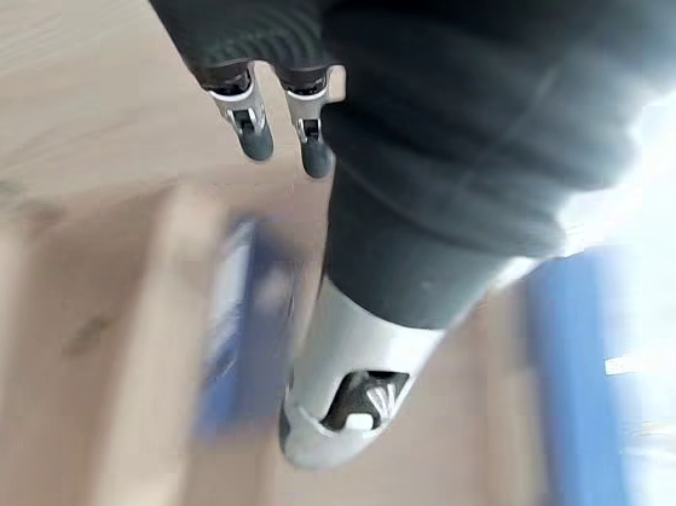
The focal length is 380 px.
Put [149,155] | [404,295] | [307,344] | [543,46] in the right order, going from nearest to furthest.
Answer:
[543,46], [404,295], [307,344], [149,155]

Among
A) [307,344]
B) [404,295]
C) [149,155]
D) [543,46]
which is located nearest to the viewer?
[543,46]

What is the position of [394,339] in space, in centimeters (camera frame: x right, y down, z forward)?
(1.1, 1.6, 7.0)

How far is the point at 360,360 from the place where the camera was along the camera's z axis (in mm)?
74

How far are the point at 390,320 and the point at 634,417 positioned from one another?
198 mm

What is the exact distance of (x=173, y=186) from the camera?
464 mm

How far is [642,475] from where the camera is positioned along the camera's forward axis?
179 millimetres

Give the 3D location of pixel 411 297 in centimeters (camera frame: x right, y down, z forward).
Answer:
(1.3, 0.8, 6.4)

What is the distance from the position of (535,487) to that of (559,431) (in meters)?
0.037

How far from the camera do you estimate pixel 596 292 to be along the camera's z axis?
205 millimetres

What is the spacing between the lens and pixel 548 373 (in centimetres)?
20.7

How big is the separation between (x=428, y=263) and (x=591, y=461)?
19.6cm

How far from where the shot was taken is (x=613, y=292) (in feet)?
0.666

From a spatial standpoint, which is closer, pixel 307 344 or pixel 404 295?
pixel 404 295

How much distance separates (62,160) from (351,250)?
19.99 inches

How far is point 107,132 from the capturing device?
0.408 m

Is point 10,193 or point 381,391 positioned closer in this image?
point 381,391

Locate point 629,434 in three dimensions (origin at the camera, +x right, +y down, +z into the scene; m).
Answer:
(0.145, 0.090, 0.185)

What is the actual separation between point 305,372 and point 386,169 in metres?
0.051

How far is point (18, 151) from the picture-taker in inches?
17.21

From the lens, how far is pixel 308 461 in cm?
10.2

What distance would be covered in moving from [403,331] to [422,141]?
34 mm
